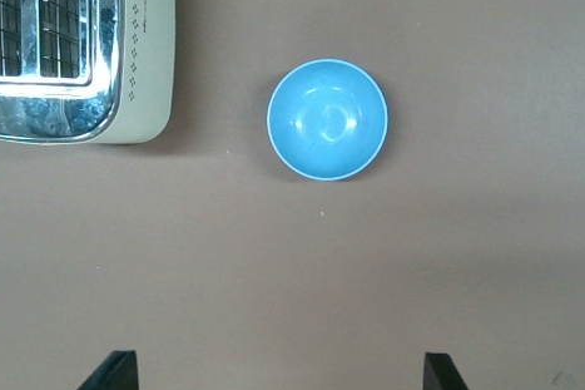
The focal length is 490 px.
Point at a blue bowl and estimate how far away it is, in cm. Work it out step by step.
Location: (328, 119)
Opposite edges: (267, 119), (387, 119)
Size in the image = 387 - 267 = 120 px
Actual size ~ 13.9 cm
Depth = focal length * actual size / size in the image = 490 * 13.9 / 120 = 56.8 cm
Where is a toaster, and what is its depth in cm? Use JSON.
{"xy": [56, 15], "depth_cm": 44.2}
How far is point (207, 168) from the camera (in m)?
0.612
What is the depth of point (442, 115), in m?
0.599
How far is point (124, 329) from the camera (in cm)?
63.4
